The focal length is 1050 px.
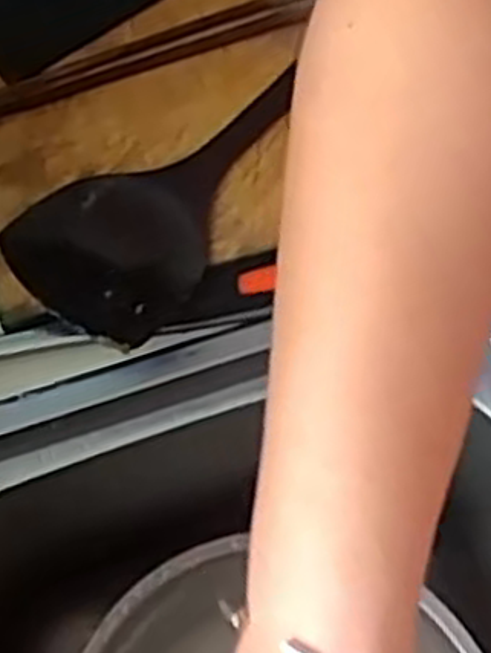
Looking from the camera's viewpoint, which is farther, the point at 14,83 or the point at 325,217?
the point at 14,83

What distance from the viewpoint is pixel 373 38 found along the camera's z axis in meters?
0.286

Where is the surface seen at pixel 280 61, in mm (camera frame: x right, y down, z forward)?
(20, -148, 575)

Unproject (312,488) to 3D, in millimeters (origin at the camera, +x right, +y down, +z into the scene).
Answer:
(17, 40, 276)

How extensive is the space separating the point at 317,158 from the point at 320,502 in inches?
3.61

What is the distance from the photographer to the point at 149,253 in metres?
0.525

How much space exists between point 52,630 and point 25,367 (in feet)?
0.741

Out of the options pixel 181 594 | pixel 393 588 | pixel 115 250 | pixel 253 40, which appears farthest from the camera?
pixel 181 594

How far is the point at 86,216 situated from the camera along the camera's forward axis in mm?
528

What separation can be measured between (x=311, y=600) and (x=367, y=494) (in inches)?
1.12

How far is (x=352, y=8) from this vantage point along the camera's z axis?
0.293 m

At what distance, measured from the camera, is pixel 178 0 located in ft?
1.932

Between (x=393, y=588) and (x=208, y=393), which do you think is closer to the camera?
(x=393, y=588)

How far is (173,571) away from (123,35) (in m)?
0.312

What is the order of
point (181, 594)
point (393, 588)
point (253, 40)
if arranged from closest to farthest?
point (393, 588)
point (253, 40)
point (181, 594)

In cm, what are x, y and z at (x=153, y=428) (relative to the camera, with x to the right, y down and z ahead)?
(-4.6, 5.0, 53.3)

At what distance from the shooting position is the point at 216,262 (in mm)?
532

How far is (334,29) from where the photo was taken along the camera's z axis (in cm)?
29.8

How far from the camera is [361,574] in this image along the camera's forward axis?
0.880 ft

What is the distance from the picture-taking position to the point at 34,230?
51.7cm

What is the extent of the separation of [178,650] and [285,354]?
43.2 cm

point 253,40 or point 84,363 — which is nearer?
point 84,363

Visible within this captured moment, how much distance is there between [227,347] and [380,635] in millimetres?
273
